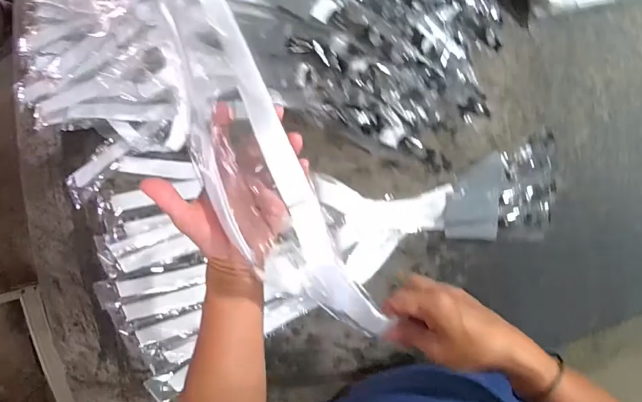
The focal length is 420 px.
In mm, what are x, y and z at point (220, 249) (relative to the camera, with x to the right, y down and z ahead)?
(-99, 49, 409)

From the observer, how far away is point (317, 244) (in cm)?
37.5

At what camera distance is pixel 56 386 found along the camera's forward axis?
133.8cm

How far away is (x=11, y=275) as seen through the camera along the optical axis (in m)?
1.85

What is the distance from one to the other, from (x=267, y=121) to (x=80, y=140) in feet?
1.58

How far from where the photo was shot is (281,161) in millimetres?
367

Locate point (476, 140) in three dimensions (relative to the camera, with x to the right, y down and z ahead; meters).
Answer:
(0.215, -0.080, 0.548)

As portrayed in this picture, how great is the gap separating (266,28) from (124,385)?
641mm

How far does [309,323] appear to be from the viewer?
594 millimetres

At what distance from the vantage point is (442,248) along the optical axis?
56.0cm

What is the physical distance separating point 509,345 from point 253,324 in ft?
0.82

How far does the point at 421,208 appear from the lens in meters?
0.54

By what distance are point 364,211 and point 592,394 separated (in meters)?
0.35

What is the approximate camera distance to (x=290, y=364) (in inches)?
23.67

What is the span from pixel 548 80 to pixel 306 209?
16.09 inches

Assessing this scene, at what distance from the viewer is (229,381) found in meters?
0.39

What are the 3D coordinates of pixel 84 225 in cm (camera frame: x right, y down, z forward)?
(-41.2, 5.2, 65.5)
